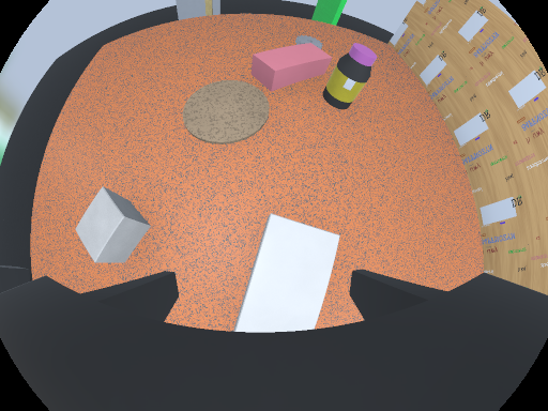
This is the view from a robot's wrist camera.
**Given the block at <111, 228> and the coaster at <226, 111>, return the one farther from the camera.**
The coaster.

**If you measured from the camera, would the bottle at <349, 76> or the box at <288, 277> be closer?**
The box.

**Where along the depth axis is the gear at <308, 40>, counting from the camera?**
25.1 cm.

